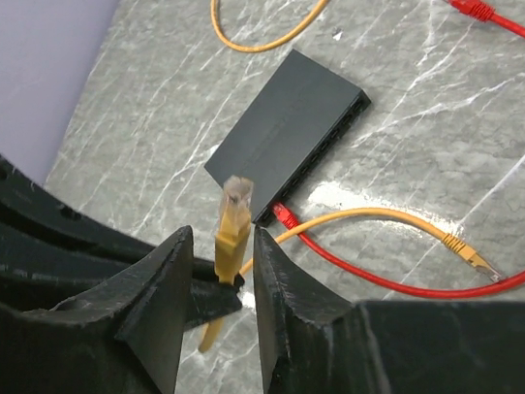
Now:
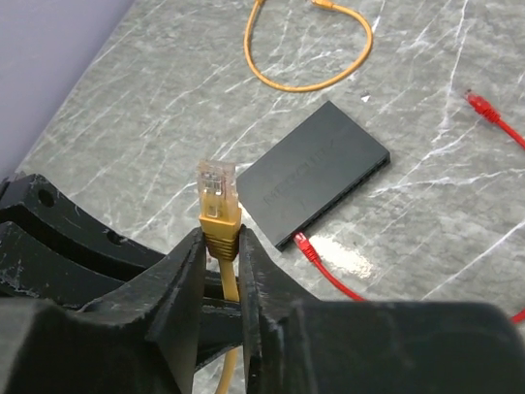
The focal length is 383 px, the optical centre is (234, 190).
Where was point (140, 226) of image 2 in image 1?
[138, 225]
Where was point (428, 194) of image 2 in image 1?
[419, 129]
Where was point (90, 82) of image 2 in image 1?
[88, 94]
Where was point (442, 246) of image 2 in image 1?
[441, 189]
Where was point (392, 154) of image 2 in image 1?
[371, 92]
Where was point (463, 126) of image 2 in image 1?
[453, 37]
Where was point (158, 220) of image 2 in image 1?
[152, 216]
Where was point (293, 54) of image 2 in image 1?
[259, 11]
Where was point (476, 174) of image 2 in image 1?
[475, 91]
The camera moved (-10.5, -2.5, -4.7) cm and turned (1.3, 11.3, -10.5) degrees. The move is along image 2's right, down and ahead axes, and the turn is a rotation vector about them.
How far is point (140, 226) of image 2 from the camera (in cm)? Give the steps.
In image 1: (138, 225)
Lens distortion: small
Without the rotation = (138, 225) rotated by (-1.3, -11.3, 10.5) degrees = (46, 210)
Disparity in x = 46 − 140 = -94 px
Pixels from centre = 46 − 234 = -188 px
Depth = (focal length × move right − pixels from centre × move ahead) / disparity = (383 × (-10.5) − (-188) × (-4.7)) / (-94) = (-4021.5 − 883.6) / (-94) = -4905.1 / (-94) = 52.2 cm
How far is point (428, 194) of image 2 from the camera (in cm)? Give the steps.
In image 1: (419, 129)
Lens distortion: small
Without the rotation = (419, 129) rotated by (-1.3, -11.3, 10.5) degrees = (339, 167)
Disparity in x = 339 − 428 = -89 px
Pixels from centre = 339 − 234 = 105 px
Depth = (focal length × move right − pixels from centre × move ahead) / disparity = (383 × (-10.5) − 105 × (-4.7)) / (-89) = (-4021.5 − (-493.5)) / (-89) = -3528 / (-89) = 39.6 cm
